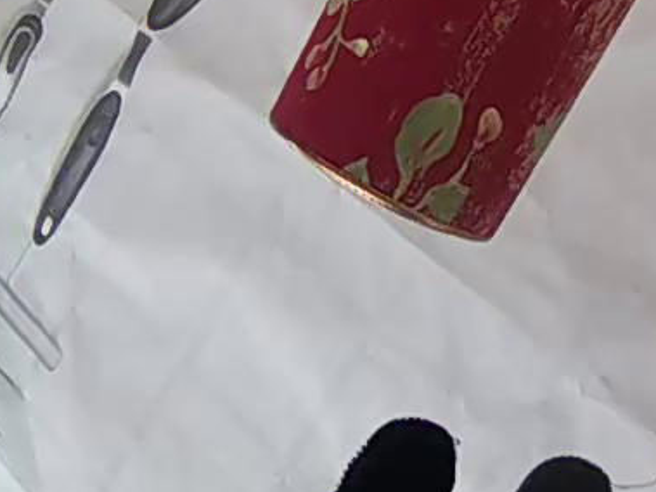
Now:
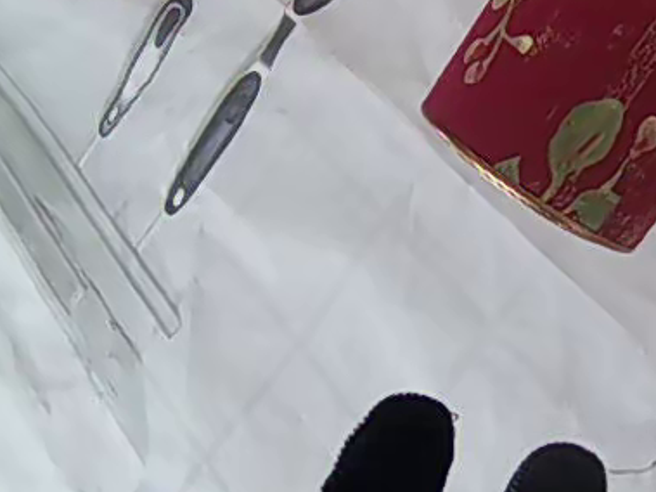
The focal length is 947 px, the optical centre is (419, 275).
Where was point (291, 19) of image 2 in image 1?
[146, 35]
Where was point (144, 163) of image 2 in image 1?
[7, 194]
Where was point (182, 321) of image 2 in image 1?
[63, 352]
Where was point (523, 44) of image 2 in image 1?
[359, 47]
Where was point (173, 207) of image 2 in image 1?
[42, 236]
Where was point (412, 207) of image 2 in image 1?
[286, 214]
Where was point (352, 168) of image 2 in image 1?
[221, 181]
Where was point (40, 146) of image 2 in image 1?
out of view
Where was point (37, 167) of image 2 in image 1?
out of view
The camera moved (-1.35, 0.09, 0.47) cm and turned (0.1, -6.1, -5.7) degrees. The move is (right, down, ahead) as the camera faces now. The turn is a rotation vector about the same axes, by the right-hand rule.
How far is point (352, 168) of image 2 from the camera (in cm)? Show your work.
Same point in image 1: (221, 181)
Lens distortion: small
Without the rotation = (221, 181) rotated by (-0.1, 6.1, 5.7) degrees = (334, 170)
Disparity in x = 334 - 352 = -18 px
Pixels from centre = 334 - 419 = -85 px
Depth = (focal length * move right - pixels from centre * move ahead) / disparity = (947 * (-1.35) - (-85) * 0.47) / (-18) = (-1278.45 - (-39.95)) / (-18) = -1238.5 / (-18) = 68.8 cm
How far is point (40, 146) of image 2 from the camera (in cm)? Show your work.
Same point in image 1: out of view, so can't triangulate
Estimated depth ~ 86.4 cm
